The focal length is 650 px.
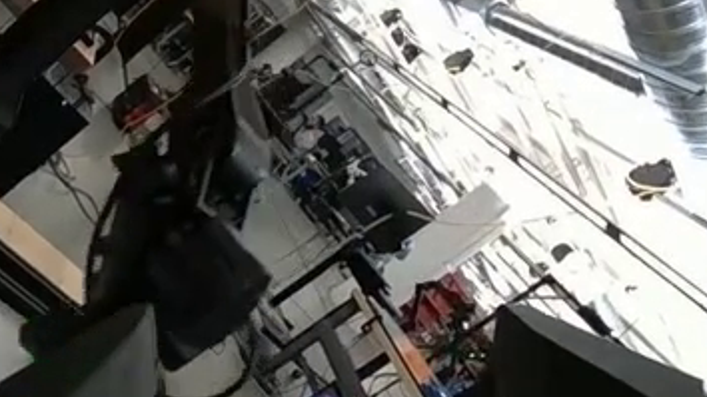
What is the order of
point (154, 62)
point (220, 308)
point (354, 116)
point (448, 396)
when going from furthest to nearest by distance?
point (354, 116) → point (154, 62) → point (448, 396) → point (220, 308)

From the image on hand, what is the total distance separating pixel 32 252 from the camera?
0.76m

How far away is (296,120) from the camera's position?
5401 millimetres

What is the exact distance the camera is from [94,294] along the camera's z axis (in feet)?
1.56

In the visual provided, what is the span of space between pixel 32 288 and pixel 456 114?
16.839 feet

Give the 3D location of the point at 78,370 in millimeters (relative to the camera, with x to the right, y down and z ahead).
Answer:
(-32, 20, 72)

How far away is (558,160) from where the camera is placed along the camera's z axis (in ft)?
17.25

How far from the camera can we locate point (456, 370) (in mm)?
3785

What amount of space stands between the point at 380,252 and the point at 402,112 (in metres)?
1.86

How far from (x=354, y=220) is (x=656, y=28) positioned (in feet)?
6.71

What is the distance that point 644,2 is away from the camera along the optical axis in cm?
325.4

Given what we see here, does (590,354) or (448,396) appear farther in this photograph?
(448,396)

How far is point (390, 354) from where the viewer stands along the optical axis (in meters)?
3.58

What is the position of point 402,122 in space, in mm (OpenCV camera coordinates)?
(393, -644, 5710)

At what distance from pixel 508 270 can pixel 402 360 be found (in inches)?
71.04

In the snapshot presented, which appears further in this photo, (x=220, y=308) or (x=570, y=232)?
(x=570, y=232)

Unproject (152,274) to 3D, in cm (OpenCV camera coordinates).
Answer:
(-14.0, 5.3, 43.6)

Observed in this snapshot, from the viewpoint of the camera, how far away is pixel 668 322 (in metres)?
4.92

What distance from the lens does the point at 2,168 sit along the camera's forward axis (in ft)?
7.35

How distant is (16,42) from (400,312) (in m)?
3.61

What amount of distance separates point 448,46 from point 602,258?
208.9cm

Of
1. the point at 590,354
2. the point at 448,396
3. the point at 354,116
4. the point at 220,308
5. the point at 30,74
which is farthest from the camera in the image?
the point at 354,116

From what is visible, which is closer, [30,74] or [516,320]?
[516,320]
